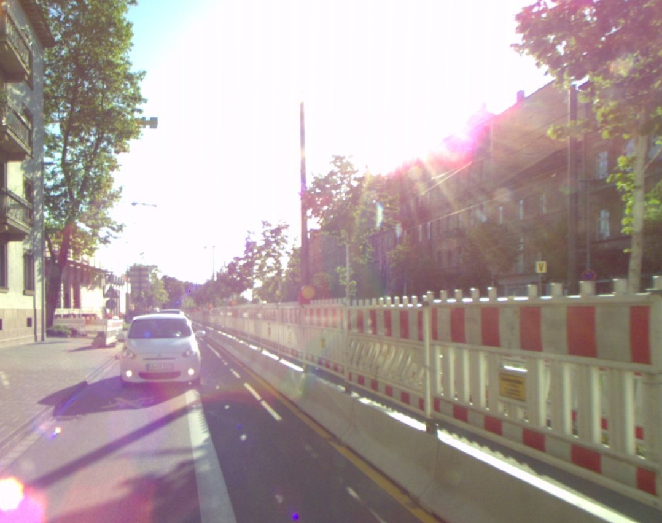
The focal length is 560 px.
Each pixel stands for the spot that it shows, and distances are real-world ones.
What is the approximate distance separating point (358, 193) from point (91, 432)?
11.7m

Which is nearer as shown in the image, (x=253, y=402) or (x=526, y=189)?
(x=253, y=402)

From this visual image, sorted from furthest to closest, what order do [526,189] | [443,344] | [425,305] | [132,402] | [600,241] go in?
1. [425,305]
2. [526,189]
3. [600,241]
4. [132,402]
5. [443,344]

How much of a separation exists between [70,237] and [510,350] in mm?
31398

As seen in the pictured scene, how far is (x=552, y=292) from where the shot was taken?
50.7 m

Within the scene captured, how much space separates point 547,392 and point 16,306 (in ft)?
70.9

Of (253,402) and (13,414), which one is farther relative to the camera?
(253,402)

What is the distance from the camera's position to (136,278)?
50134mm

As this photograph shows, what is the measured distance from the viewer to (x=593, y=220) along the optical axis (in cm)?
4671

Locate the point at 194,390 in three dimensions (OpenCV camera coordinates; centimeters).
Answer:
(-297, 276, 1158)

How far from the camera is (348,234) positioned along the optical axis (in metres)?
17.0

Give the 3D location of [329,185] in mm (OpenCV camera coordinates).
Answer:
(-272, -2077, 16305)

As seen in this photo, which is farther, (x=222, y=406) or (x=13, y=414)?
(x=222, y=406)

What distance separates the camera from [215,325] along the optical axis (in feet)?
89.8

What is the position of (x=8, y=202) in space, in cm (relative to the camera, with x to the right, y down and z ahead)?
(-1239, -244, 1943)

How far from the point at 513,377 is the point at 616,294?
4377 cm

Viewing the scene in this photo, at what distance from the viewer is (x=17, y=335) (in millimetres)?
19967

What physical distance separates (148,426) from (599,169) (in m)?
44.7

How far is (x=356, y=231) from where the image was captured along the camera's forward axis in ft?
56.5

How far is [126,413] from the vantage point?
855cm

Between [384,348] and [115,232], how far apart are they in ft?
103

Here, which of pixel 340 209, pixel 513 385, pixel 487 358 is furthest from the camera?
pixel 340 209

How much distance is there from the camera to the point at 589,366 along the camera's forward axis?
3.05m
